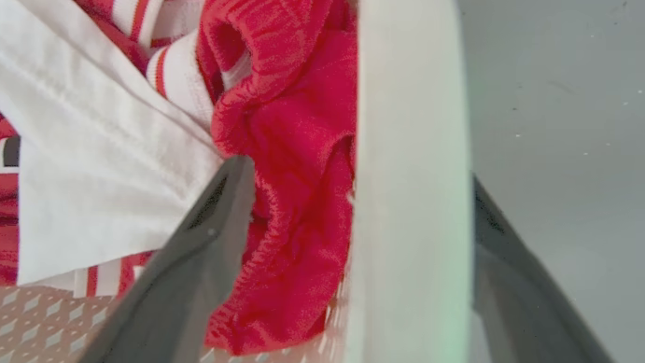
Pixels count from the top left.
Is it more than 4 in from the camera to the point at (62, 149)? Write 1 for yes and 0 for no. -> 1
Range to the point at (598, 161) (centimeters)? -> Looks like 23.3 cm.
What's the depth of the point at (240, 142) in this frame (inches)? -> It's 7.4 in away.
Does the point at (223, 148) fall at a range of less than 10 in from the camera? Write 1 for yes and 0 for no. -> 1
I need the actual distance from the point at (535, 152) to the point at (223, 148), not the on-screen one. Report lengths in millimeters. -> The distance is about 160 mm.
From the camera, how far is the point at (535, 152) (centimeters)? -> Around 23.8 cm.
